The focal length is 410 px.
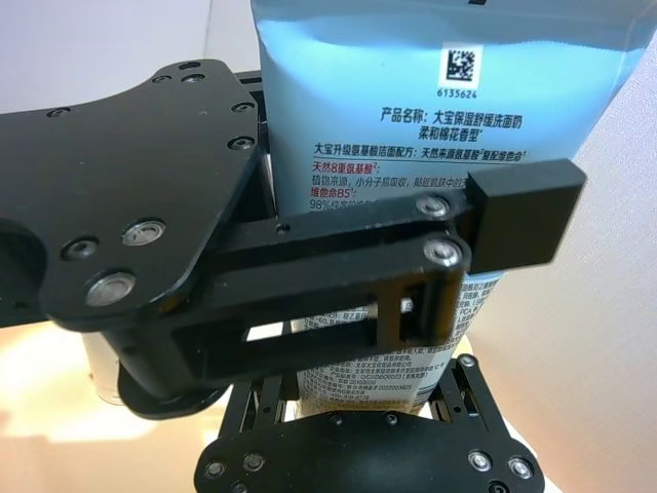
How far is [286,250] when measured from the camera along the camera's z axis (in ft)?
0.22

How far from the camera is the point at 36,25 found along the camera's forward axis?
0.46 metres

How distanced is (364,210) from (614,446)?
350 mm

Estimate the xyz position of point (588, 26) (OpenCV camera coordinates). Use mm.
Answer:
(41, -35, 63)

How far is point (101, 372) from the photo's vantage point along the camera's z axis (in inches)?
11.01

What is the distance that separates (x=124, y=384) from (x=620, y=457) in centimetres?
36.9

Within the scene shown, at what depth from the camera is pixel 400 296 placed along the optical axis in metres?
0.07

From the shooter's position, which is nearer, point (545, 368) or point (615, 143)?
point (615, 143)

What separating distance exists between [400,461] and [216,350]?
6.5 centimetres

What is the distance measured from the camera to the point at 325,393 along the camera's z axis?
0.13 m

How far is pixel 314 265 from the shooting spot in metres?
0.07

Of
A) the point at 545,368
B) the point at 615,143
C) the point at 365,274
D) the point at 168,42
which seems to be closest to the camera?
the point at 365,274

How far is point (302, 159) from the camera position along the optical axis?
0.08 meters

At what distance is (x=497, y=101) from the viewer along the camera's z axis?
0.07 metres

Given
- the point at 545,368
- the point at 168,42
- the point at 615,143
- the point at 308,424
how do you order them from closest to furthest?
the point at 308,424 < the point at 615,143 < the point at 545,368 < the point at 168,42

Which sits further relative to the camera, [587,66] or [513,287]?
[513,287]

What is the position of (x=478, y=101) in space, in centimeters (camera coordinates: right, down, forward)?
(2.5, -2.5, 6.8)

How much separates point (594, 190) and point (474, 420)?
21.7 cm

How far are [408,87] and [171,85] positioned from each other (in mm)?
61

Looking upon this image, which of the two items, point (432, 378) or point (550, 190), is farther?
point (432, 378)

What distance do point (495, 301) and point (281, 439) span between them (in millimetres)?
282

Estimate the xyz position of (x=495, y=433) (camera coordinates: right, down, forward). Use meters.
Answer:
(0.047, 0.054, 0.115)

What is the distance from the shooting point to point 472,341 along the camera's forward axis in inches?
14.76
